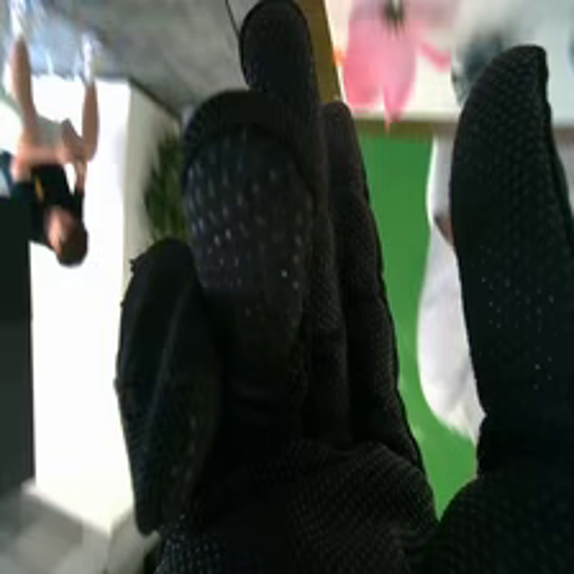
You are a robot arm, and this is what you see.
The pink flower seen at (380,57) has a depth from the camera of 8 in.
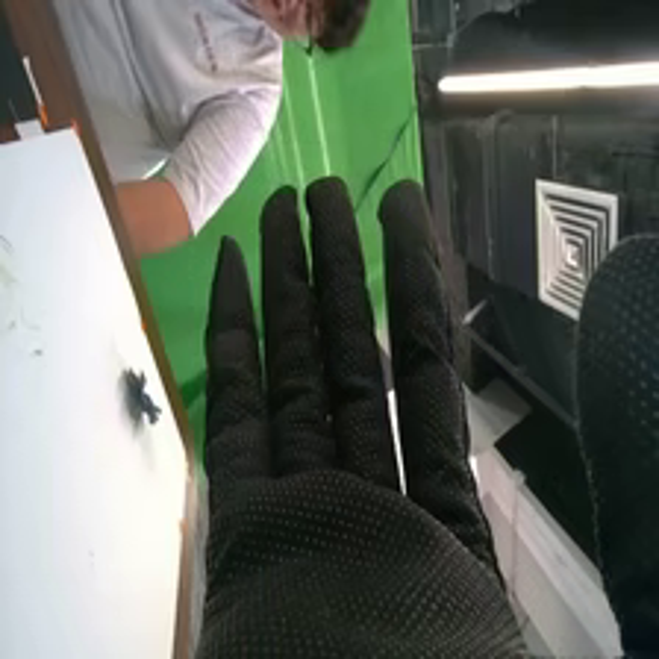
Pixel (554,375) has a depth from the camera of 87 in.
